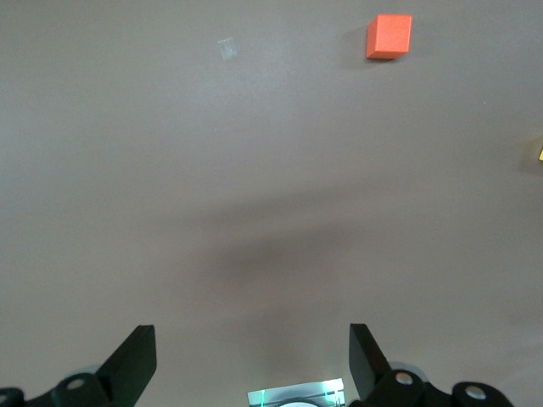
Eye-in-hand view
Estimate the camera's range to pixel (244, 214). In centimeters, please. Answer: Approximately 57.9 cm
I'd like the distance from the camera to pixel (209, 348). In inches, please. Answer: Approximately 25.4 in
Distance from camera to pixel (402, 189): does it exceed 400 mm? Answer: Yes
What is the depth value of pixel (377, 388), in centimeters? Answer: Approximately 10.3 cm
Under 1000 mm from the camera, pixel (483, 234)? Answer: Yes
